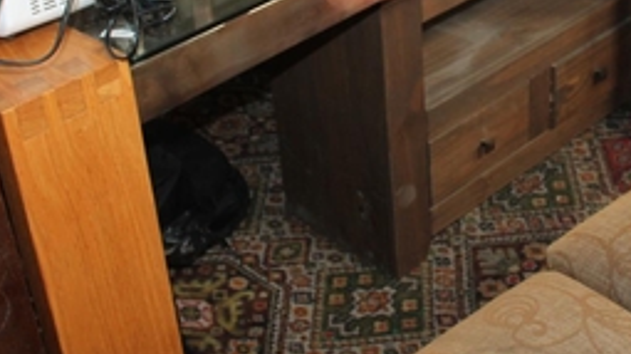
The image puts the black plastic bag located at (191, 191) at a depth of 2.69 metres.
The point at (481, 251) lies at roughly 2.68 metres from the camera.
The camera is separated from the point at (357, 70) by 2.45 metres.
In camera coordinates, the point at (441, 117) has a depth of 2.59 metres.
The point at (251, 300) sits 2.59 metres from the camera.
